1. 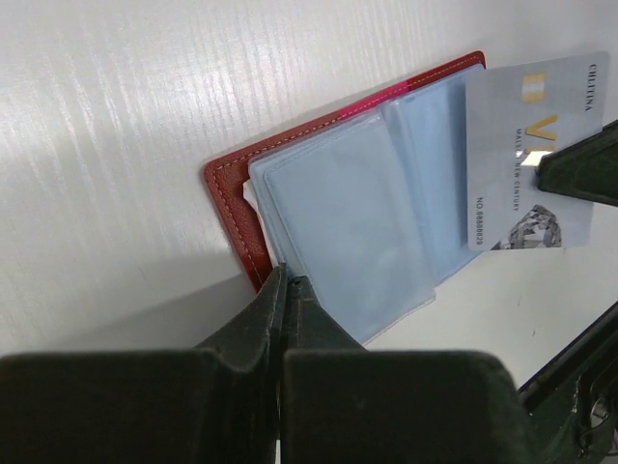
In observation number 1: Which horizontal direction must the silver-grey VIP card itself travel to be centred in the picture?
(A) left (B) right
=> (A) left
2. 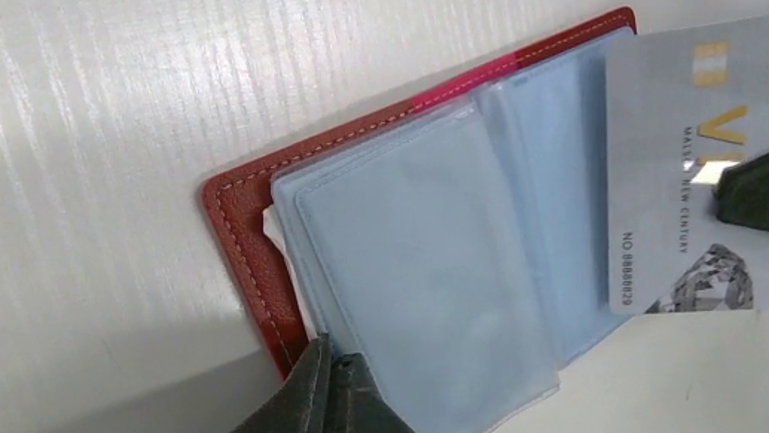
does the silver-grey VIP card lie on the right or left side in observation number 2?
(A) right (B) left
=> (A) right
